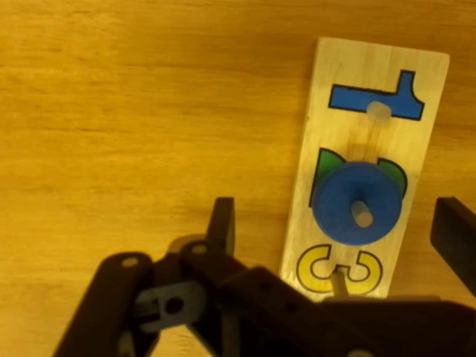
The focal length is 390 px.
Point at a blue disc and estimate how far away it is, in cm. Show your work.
Location: (357, 182)
Endpoints: (322, 230), (390, 178)
Size in pixels = sqrt((390 - 322)^2 + (230 - 178)^2) = 86 px
Actual size: about 3.8 cm
Distance = focal length * actual size / size in pixels = 390 * 3.8 / 86 = 17.2 cm
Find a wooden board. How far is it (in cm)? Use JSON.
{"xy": [354, 63], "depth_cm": 16.4}
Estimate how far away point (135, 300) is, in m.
0.094
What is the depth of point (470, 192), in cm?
18.5
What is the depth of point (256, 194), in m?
0.188
